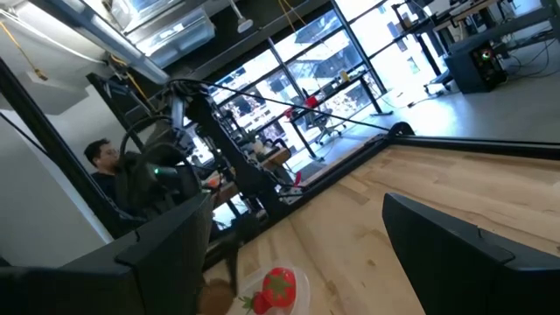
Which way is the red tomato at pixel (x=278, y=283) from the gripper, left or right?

left

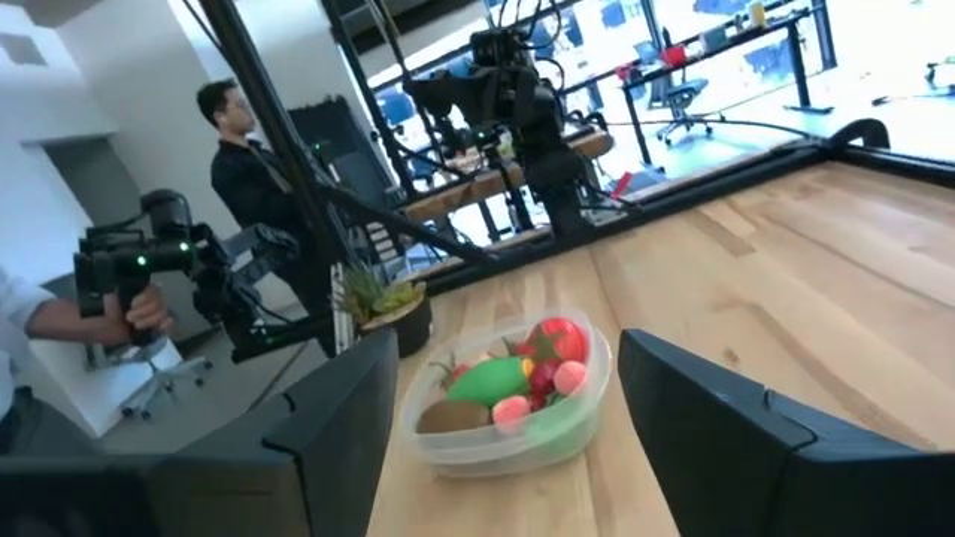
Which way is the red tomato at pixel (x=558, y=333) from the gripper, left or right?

right

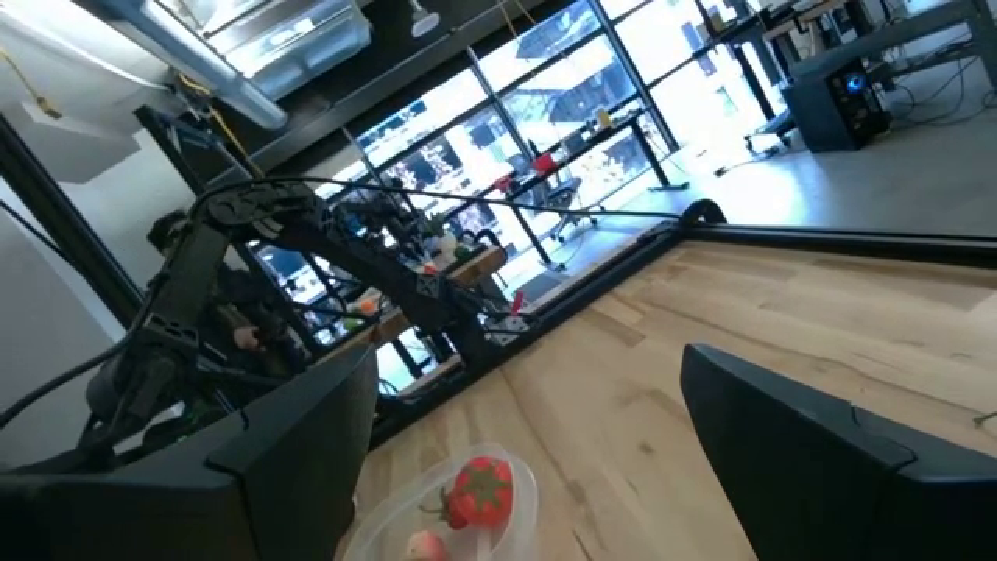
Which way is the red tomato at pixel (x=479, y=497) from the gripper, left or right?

left

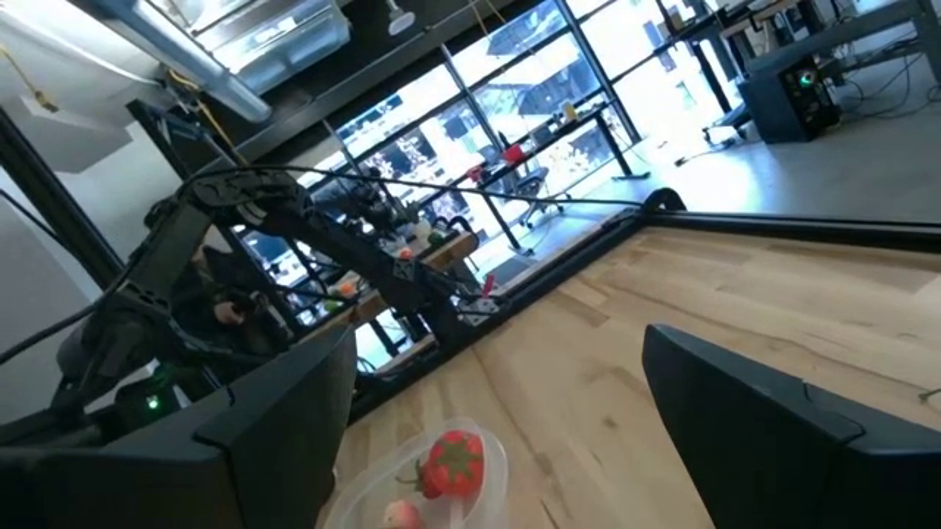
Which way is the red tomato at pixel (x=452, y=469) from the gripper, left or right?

left

